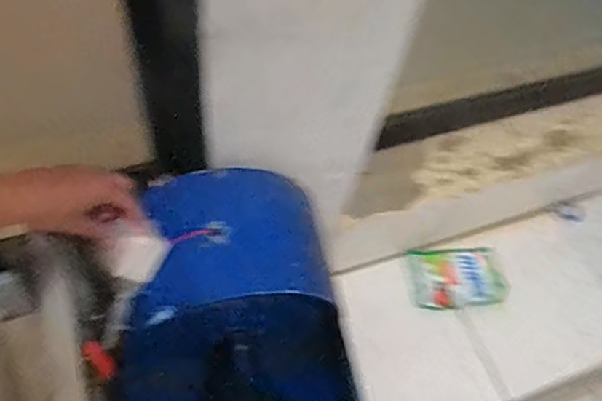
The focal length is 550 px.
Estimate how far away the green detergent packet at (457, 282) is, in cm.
133.9
